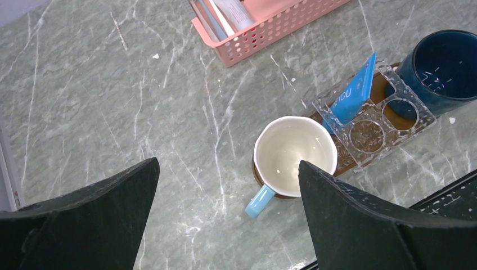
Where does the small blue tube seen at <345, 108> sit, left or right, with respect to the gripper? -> Right.
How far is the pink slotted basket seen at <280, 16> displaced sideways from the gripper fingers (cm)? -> Right: 6.8 cm.
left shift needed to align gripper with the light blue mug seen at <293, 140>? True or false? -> False.
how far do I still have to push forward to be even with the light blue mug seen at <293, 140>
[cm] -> 8.7 cm.
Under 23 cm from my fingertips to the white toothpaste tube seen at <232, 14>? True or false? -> False.
